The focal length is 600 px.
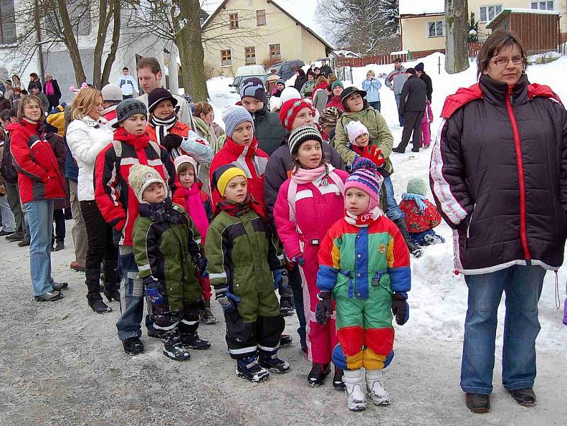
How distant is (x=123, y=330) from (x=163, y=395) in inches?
39.3

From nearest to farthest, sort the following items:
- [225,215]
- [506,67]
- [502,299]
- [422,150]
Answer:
[506,67]
[225,215]
[502,299]
[422,150]

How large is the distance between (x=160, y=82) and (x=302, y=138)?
250 cm

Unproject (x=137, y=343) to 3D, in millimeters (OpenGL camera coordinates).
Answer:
(-1229, -1098, -5020)

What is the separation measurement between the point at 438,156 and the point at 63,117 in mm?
6326

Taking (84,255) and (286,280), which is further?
(84,255)

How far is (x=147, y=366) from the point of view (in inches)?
187

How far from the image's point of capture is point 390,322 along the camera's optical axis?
387 centimetres

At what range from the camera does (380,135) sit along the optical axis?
743cm

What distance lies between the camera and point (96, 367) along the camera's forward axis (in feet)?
15.8

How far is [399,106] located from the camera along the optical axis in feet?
47.5

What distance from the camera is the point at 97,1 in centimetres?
2142

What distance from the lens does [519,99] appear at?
3594 mm

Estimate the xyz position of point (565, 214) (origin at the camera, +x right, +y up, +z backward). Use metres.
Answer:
(1.70, -0.01, -3.61)

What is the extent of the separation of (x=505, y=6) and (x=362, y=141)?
4523 cm

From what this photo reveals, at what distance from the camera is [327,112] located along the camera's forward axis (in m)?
8.20

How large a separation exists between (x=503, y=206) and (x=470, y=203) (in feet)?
0.65

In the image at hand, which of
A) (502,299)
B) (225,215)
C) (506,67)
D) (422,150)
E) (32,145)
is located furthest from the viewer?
(422,150)

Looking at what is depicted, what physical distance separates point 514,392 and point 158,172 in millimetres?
3133

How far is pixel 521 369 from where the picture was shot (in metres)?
3.81

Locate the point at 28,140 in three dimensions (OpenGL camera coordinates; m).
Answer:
(-2.93, 0.83, -6.88)

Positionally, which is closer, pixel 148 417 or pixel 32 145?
pixel 148 417
